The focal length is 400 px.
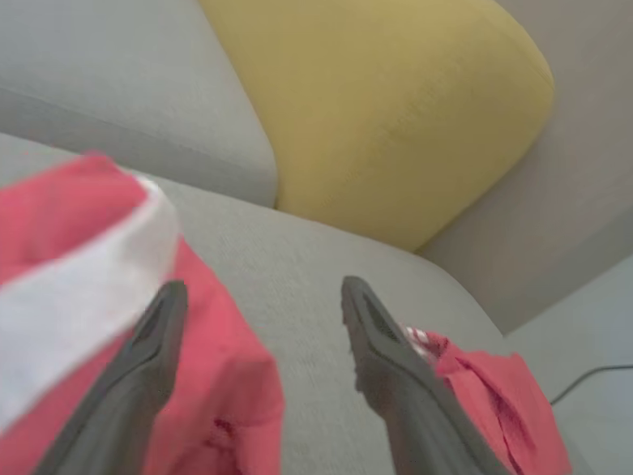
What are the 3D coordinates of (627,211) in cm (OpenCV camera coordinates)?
(45.8, -3.7, 63.9)

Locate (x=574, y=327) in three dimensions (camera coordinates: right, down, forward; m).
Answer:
(0.486, 0.172, 0.802)

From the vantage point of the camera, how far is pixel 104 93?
1.470 ft

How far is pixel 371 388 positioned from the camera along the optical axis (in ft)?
0.28

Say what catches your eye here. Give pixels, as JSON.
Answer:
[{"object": "jersey", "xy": [11, 313]}]

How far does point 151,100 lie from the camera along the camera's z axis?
1.631 feet

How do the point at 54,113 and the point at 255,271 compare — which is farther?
the point at 54,113

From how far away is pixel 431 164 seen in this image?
0.64 metres

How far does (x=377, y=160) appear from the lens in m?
0.60

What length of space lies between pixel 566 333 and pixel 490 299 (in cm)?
19.9

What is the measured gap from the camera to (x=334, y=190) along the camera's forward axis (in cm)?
63.0

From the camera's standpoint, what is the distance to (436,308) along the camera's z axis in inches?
21.56

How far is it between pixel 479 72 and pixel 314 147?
243mm

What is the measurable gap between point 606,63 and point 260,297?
2.290ft

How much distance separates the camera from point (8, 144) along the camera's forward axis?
27.5 centimetres

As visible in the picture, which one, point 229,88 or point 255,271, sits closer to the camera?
point 255,271

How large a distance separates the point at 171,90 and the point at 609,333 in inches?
33.31

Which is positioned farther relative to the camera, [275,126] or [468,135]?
[275,126]
